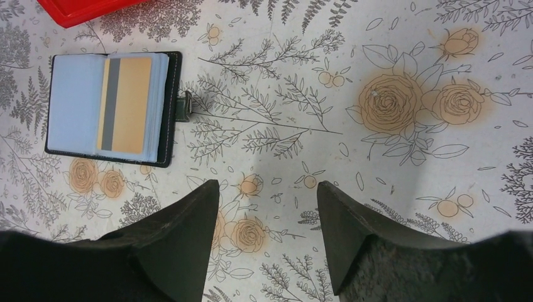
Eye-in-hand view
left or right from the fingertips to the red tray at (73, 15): left
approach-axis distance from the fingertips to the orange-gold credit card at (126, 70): 13.3 centimeters
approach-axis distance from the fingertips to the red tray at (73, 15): 16.8 centimeters
